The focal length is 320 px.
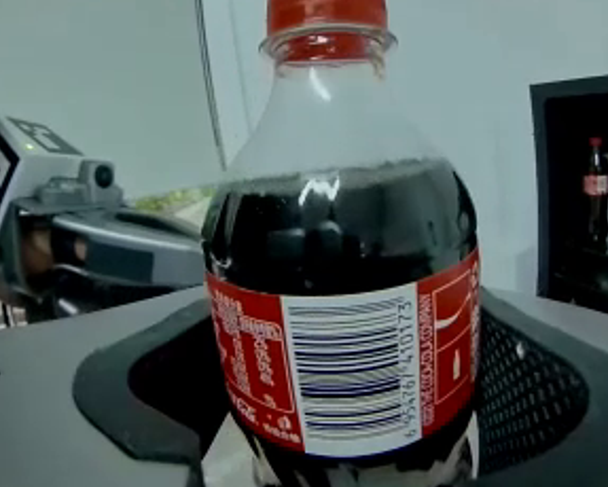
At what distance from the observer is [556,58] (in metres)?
0.693

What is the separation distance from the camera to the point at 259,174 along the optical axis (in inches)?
2.61

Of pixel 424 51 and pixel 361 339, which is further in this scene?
pixel 424 51

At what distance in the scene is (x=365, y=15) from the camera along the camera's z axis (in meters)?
0.058

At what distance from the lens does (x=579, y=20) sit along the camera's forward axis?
56.6 cm

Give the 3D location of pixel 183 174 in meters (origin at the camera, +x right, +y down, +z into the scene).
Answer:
(-0.441, -0.229, 1.124)

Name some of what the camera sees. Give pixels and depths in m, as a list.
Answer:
- cola bottle (346, 316): 0.062 m

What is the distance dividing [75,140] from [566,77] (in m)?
1.689

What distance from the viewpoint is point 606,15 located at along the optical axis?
1.604 ft

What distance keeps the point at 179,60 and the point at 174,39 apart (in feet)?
0.266

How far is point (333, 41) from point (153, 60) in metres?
1.206

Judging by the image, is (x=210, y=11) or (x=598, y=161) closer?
(x=598, y=161)

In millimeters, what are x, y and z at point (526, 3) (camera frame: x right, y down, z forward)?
(731, -734, 680)

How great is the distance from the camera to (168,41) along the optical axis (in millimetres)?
948

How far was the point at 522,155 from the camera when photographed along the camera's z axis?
3.157 feet

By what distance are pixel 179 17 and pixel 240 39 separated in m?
0.282

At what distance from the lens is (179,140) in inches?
42.54

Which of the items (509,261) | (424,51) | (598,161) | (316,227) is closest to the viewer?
(316,227)
